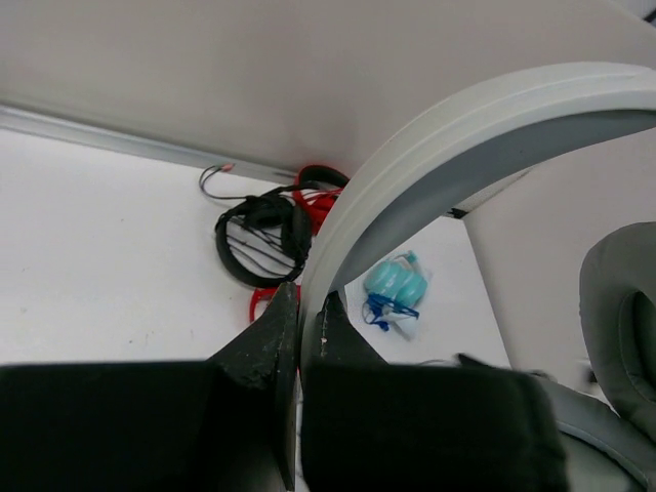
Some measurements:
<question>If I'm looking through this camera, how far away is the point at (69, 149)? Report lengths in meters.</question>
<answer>approximately 0.636 meters</answer>
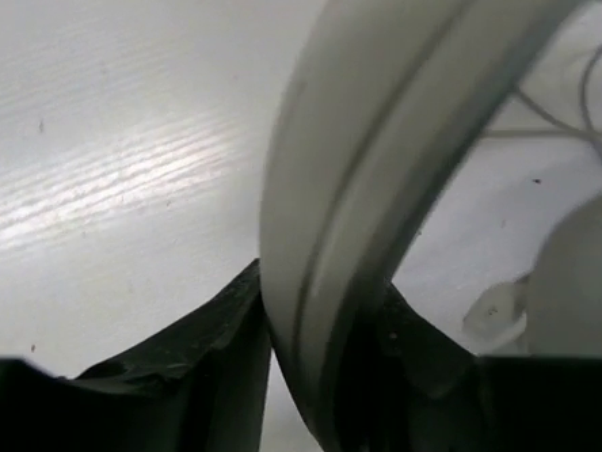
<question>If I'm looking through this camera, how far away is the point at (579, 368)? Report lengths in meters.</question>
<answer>approximately 0.032 meters</answer>
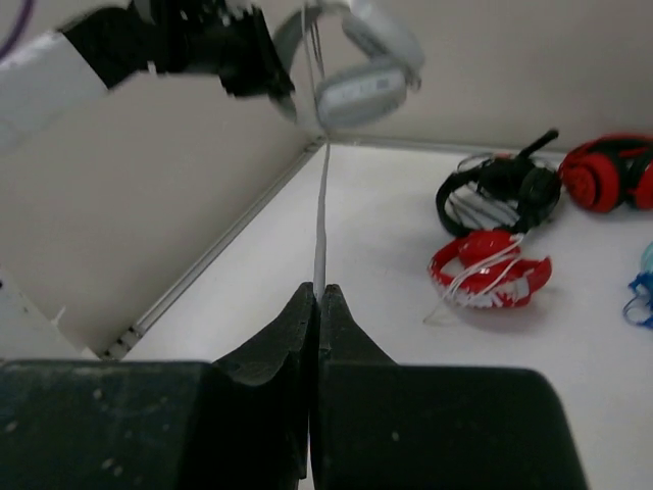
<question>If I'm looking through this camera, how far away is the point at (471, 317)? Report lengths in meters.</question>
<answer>approximately 0.553 meters</answer>
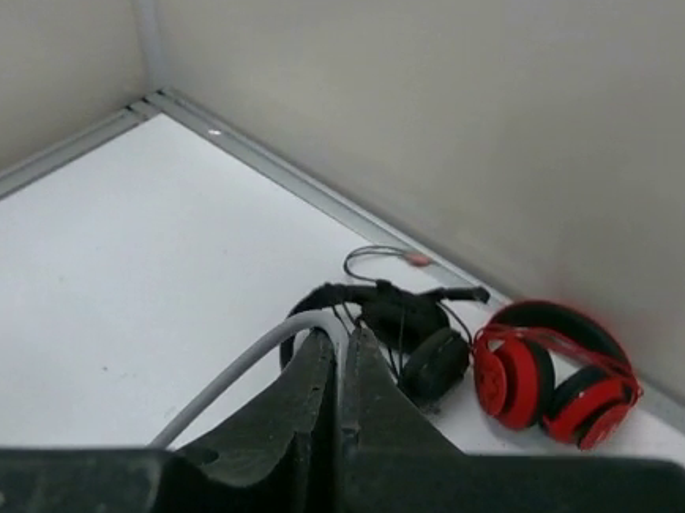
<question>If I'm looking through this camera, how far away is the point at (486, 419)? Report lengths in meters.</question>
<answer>approximately 0.624 meters</answer>
